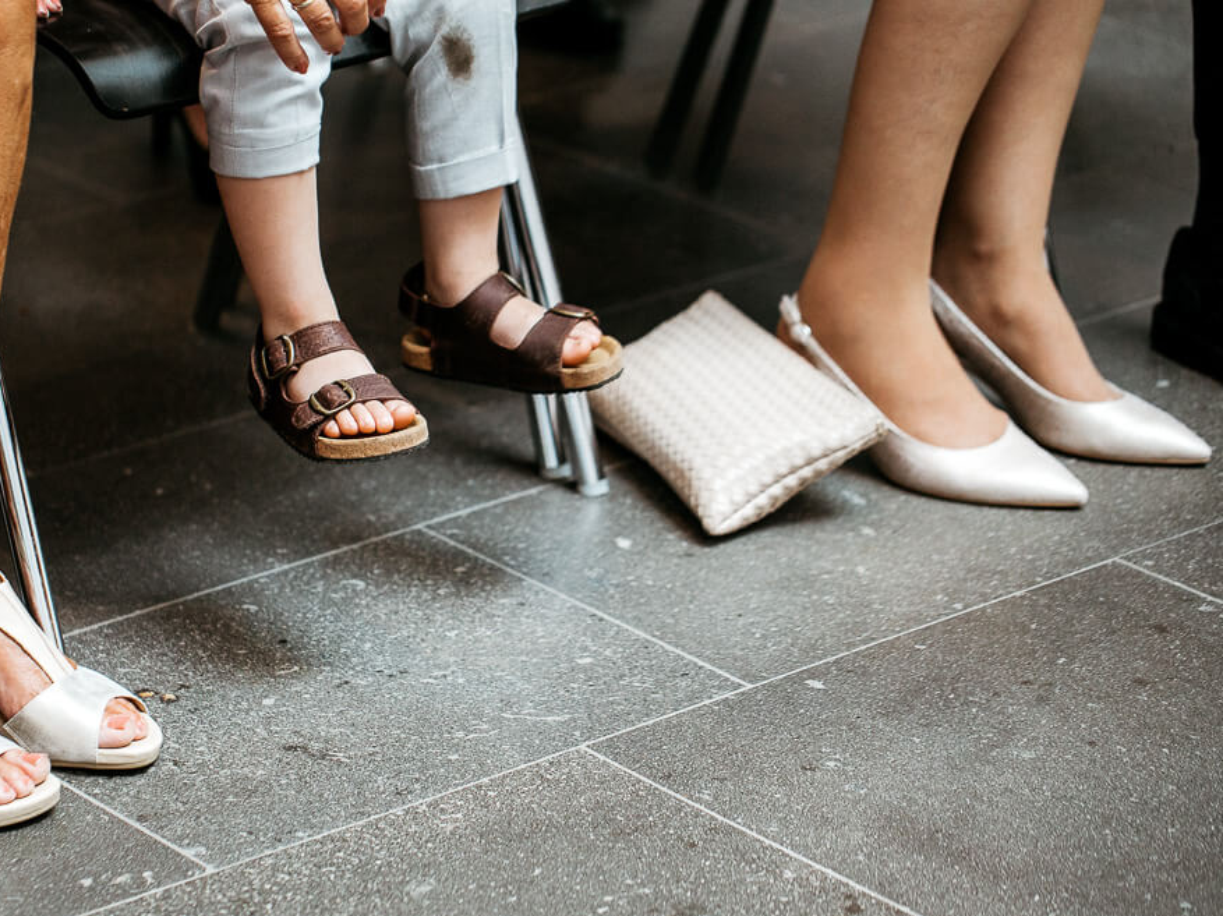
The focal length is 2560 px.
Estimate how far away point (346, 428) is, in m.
1.552
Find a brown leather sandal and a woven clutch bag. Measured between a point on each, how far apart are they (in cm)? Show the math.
Brown leather sandal: at (490, 360), depth ≈ 166.4 cm
Woven clutch bag: at (757, 409), depth ≈ 174.6 cm
Difference across the image ≈ 18.4 cm
Depth difference = 174.6 - 166.4 = 8.2 cm
Distance = √(difference across the image² + depth difference²) = √(18.4² + 8.2²) = 20.1 cm
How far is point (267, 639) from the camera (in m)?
1.604
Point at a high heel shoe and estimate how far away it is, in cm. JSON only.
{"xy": [950, 464], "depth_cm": 176.1}
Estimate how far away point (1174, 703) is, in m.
1.520
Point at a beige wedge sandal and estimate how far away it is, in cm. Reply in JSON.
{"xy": [49, 708], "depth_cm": 145.4}
